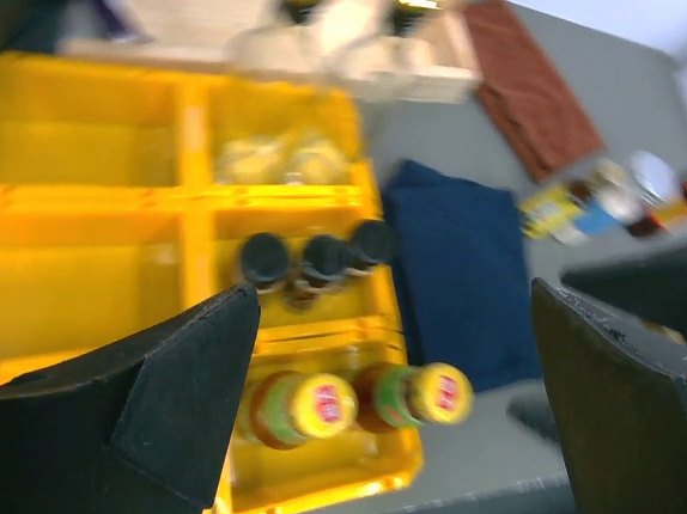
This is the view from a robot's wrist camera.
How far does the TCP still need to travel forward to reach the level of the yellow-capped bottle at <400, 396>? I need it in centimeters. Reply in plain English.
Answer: Along the tool axis, the yellow-capped bottle at <400, 396> sits beyond the tool tip by 2.8 cm.
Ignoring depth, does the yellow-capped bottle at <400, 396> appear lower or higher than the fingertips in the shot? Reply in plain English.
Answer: In the shot, the yellow-capped bottle at <400, 396> appears lower than the fingertips.
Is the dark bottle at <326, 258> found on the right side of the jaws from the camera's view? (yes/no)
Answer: no
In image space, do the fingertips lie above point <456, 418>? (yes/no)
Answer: Yes.
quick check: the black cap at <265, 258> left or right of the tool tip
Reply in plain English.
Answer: With the gripper as reference, the black cap at <265, 258> sits to the left.
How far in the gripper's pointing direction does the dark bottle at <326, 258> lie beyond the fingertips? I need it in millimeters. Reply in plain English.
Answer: Along where the gripper points, the separation between its tips and the dark bottle at <326, 258> is 135 mm.
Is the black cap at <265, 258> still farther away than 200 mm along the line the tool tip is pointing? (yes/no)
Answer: no
